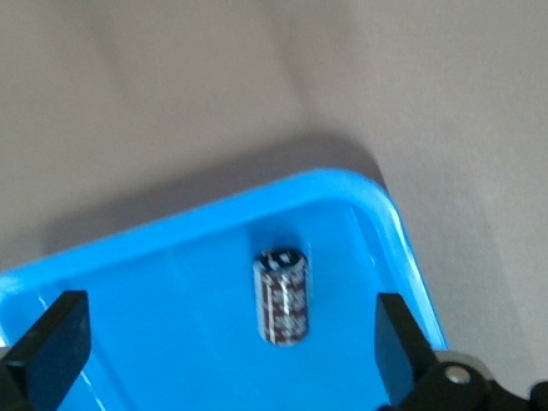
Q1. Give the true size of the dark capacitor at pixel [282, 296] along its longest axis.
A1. The span of the dark capacitor at pixel [282, 296] along its longest direction is 5.4 centimeters.

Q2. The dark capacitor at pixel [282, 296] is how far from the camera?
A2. The distance between the lens and the dark capacitor at pixel [282, 296] is 26.2 centimeters.

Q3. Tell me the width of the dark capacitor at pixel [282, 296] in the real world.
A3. The dark capacitor at pixel [282, 296] has a width of 3.0 centimeters.

